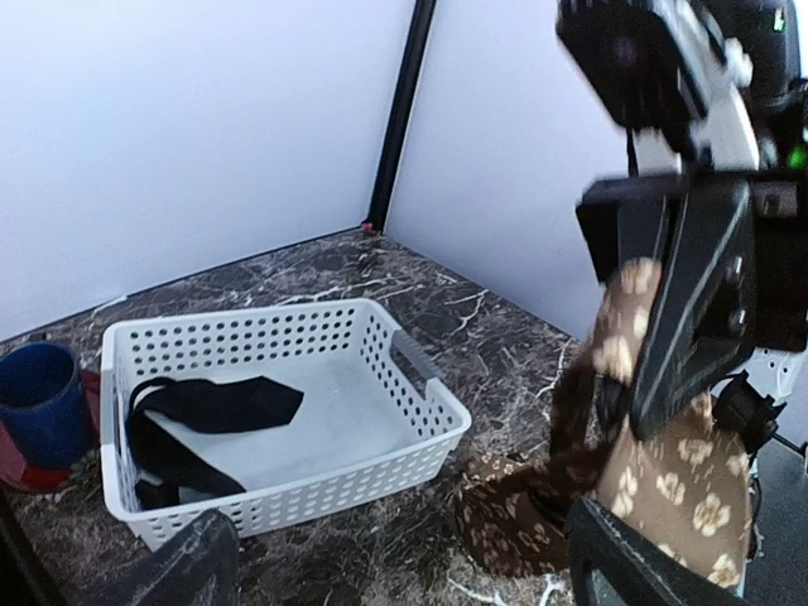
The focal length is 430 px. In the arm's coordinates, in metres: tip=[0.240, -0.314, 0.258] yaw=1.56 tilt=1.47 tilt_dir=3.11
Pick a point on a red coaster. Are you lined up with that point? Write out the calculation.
Red coaster: pixel (32, 476)
Spot straight below the gripper: below the image
Gap right in the image ≈ -0.278 m
Gap up in the image ≈ 0.102 m
Image right, in the arm's axes = (cos(yaw), sin(yaw)) = (cos(1.56), sin(1.56)) = (0.011, 1.000)
Image up, in the arm's axes = (-sin(yaw), cos(yaw)) = (-1.000, 0.011)
Move = gap right * image right + gap up * image up = -0.278 * (0.011, 1.000) + 0.102 * (-1.000, 0.011) = (-0.105, -0.277) m
New position = tip + move = (0.240, -0.314) + (-0.105, -0.277) = (0.135, -0.591) m
Distance to move = sqrt((-0.105)^2 + (-0.277)^2) = 0.296 m
Lined up (within 0.02 m)? 0.296 >= 0.02, so no
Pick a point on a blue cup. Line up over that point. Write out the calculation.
Blue cup: pixel (46, 417)
Spot straight below the gripper: below the image
Gap right in the image ≈ -0.243 m
Gap up in the image ≈ 0.120 m
Image right, in the arm's axes = (cos(yaw), sin(yaw)) = (cos(1.56), sin(1.56)) = (0.011, 1.000)
Image up, in the arm's axes = (-sin(yaw), cos(yaw)) = (-1.000, 0.011)
Move = gap right * image right + gap up * image up = -0.243 * (0.011, 1.000) + 0.120 * (-1.000, 0.011) = (-0.123, -0.242) m
New position = tip + move = (0.240, -0.314) + (-0.123, -0.242) = (0.117, -0.556) m
Distance to move = sqrt((-0.123)^2 + (-0.242)^2) = 0.271 m
Lined up already (within 0.02 m)? 0.271 >= 0.02, so no
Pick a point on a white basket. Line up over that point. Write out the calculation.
White basket: pixel (366, 438)
Spot straight below the gripper: below the image
Gap right in the image ≈ 0.017 m
Gap up in the image ≈ 0.245 m
Image right, in the arm's axes = (cos(yaw), sin(yaw)) = (cos(1.56), sin(1.56)) = (0.011, 1.000)
Image up, in the arm's axes = (-sin(yaw), cos(yaw)) = (-1.000, 0.011)
Move = gap right * image right + gap up * image up = 0.017 * (0.011, 1.000) + 0.245 * (-1.000, 0.011) = (-0.245, 0.020) m
New position = tip + move = (0.240, -0.314) + (-0.245, 0.020) = (-0.005, -0.294) m
Distance to move = sqrt((-0.245)^2 + 0.020^2) = 0.246 m
Lined up already (within 0.02 m)? 0.246 >= 0.02, so no
